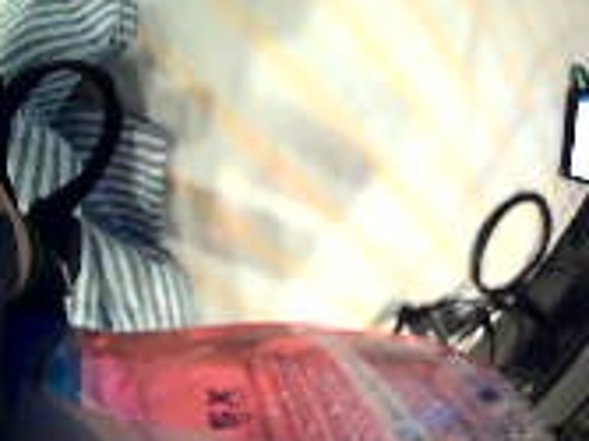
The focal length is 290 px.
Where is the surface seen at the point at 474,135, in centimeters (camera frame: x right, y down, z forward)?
(17.6, -8.3, 23.9)

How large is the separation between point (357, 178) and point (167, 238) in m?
0.180

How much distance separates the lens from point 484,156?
248 mm

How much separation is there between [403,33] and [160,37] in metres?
0.207

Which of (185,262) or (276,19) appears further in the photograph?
(185,262)

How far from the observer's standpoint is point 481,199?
26.6cm

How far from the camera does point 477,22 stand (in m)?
0.197

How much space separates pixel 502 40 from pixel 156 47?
331mm

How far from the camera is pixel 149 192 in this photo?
0.225 m

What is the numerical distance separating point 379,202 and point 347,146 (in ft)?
0.199

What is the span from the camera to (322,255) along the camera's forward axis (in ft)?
0.883

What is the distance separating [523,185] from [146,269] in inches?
15.69

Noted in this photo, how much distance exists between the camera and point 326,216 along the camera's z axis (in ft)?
0.840

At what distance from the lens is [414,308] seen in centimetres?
30.1

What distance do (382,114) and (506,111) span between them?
5.80 inches

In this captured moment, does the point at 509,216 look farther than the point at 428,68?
Yes

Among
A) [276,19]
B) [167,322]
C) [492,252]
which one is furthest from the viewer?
[492,252]

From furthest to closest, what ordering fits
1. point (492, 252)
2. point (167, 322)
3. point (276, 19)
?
1. point (492, 252)
2. point (167, 322)
3. point (276, 19)

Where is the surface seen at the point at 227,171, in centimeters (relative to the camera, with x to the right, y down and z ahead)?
(-5.6, -4.0, 23.5)

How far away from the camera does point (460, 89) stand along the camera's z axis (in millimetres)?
222

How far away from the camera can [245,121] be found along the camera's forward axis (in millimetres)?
222

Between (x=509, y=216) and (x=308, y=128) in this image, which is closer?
(x=308, y=128)

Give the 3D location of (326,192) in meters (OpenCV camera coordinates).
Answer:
(0.027, -0.024, 0.248)
